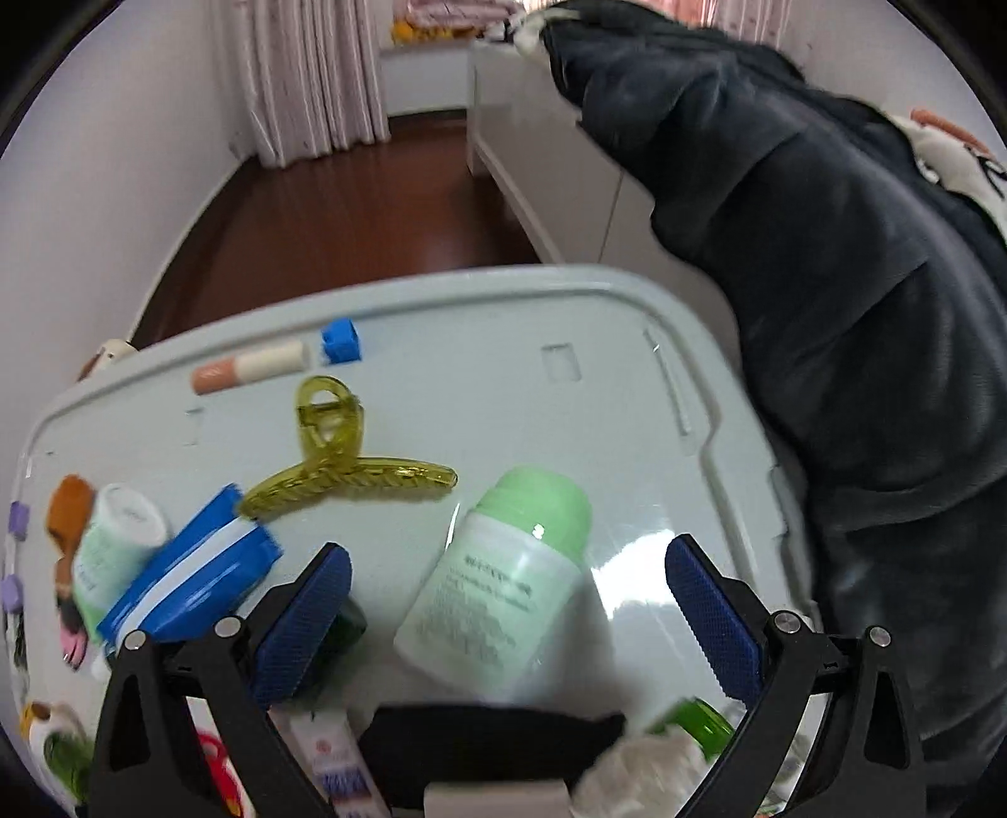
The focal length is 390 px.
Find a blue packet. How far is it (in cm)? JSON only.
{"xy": [221, 555], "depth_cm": 13.3}
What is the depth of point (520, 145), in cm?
58.7
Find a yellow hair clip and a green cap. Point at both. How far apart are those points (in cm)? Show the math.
Yellow hair clip: at (330, 430), depth ≈ 15.5 cm
Green cap: at (536, 501), depth ≈ 12.6 cm
Difference in the image plane ≈ 8.9 cm
Depth difference = 15.5 - 12.6 = 2.9 cm
Total distance = sqrt(difference in the image plane^2 + depth difference^2) = sqrt(8.9^2 + 2.9^2) = 9.4 cm
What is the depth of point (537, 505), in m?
0.125
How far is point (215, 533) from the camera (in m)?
0.137
